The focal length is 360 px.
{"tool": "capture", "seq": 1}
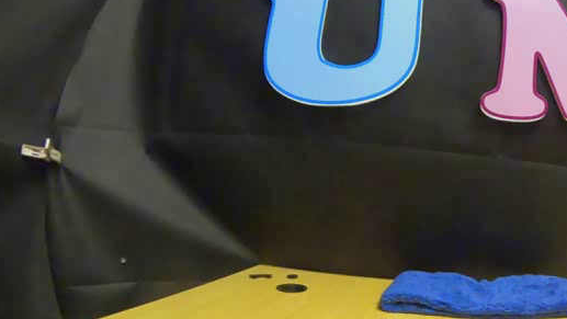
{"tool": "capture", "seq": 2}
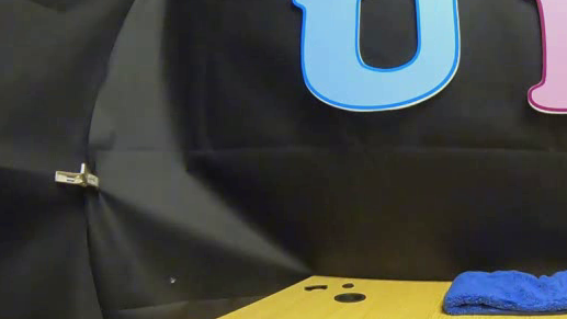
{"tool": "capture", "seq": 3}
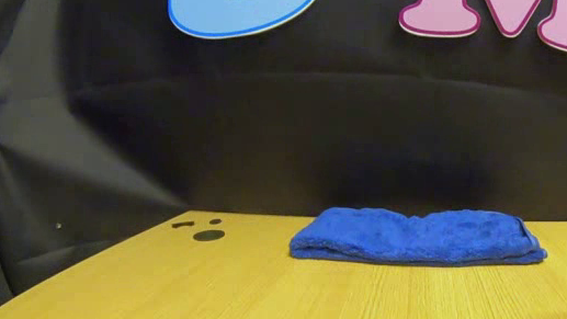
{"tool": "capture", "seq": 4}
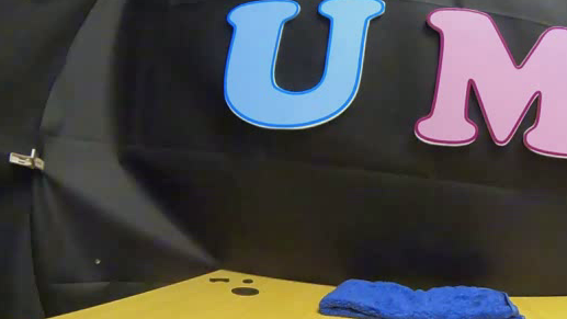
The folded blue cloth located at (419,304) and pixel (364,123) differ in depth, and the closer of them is the folded blue cloth located at (419,304).
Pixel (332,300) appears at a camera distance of 0.59 m.
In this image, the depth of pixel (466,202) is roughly 0.60 m.
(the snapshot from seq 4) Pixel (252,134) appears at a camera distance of 0.75 m.
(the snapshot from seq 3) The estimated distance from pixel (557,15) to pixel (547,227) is 0.43 m.
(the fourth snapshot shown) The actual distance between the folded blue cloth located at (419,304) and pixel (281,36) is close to 0.68 m.
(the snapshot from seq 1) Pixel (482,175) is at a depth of 0.54 m.
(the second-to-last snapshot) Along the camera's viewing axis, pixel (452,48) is 0.47 m out.
